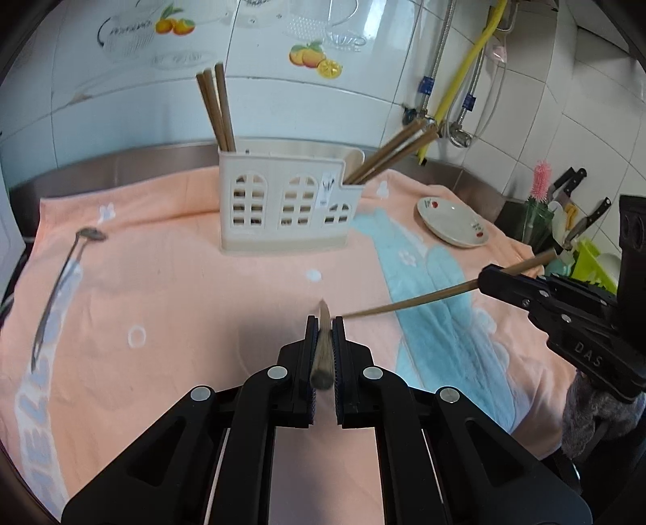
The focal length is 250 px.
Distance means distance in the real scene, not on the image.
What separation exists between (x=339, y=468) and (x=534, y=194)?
682mm

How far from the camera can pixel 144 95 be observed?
0.781ft

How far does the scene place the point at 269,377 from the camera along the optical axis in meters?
0.075

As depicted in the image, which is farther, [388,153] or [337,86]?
[337,86]

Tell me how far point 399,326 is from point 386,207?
0.311 m

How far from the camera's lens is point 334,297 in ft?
1.008

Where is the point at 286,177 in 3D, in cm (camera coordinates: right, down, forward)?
(-4.4, -9.5, 26.9)

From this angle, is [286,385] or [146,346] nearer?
[286,385]

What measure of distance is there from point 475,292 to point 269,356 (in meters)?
0.346

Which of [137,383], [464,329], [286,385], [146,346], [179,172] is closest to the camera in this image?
[286,385]

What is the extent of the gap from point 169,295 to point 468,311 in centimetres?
41.6

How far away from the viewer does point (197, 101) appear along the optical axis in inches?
11.48

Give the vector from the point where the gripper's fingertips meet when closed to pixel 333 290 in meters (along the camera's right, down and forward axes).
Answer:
(0.010, 0.003, 0.186)

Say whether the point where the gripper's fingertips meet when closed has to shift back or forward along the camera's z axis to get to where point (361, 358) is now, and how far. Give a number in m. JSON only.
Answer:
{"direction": "back", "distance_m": 0.041}

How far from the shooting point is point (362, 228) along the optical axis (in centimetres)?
44.5

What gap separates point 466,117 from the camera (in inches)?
19.56

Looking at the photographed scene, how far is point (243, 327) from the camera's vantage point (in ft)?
0.808

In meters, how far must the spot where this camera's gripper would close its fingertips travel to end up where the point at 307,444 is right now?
0.129

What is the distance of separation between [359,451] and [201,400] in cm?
18.1

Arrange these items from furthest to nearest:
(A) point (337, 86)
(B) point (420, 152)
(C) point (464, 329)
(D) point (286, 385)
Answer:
(B) point (420, 152) → (A) point (337, 86) → (C) point (464, 329) → (D) point (286, 385)

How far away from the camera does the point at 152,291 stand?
0.242 metres

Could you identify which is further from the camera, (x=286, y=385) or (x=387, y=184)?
(x=387, y=184)

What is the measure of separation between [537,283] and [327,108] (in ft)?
1.383

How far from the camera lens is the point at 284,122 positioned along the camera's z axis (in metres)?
0.381

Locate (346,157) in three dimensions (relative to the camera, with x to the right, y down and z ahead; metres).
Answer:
(0.031, -0.151, 0.340)

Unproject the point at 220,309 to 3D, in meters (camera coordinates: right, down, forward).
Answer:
(-0.116, 0.054, 0.254)

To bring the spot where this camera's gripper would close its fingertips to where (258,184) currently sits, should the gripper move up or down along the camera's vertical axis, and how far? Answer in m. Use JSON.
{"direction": "up", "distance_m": 0.122}
